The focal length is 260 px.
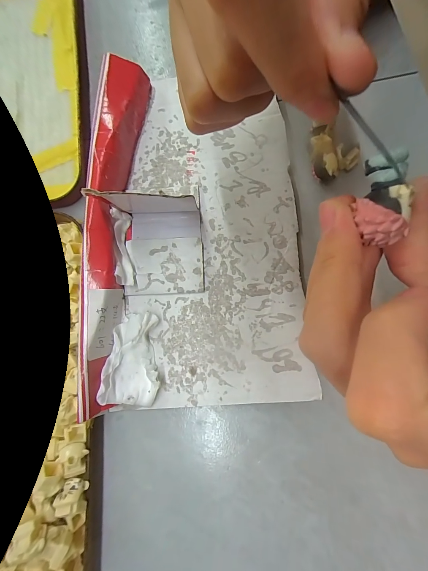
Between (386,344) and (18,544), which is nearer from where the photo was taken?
(386,344)

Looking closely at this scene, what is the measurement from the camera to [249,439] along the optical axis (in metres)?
0.157

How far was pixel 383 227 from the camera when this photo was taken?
0.082 m

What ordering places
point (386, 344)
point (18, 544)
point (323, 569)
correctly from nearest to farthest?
point (386, 344) < point (18, 544) < point (323, 569)

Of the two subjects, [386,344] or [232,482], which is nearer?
[386,344]

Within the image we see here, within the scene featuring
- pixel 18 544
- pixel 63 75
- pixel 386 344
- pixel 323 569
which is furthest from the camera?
pixel 63 75

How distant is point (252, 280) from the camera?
0.571 ft

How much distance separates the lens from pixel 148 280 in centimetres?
17.2

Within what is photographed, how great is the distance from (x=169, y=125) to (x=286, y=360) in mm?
188

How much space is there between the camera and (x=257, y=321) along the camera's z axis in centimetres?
16.9

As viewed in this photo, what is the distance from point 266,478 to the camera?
0.501ft

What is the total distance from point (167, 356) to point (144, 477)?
0.234ft

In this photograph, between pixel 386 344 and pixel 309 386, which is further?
pixel 309 386

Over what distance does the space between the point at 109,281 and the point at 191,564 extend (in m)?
0.164

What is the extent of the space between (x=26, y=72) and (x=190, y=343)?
0.255 meters

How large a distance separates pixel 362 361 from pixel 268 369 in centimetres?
10.0

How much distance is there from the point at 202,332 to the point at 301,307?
2.55 inches

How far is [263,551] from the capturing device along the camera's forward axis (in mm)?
146

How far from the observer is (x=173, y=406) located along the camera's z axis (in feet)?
0.525

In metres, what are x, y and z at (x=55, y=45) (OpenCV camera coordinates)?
(-0.129, -0.195, 0.215)

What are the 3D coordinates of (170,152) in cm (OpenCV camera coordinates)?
(-3.2, -9.8, 19.6)

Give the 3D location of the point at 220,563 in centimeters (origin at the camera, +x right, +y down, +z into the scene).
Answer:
(0.4, 15.3, 14.6)

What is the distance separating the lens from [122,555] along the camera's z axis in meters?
0.150
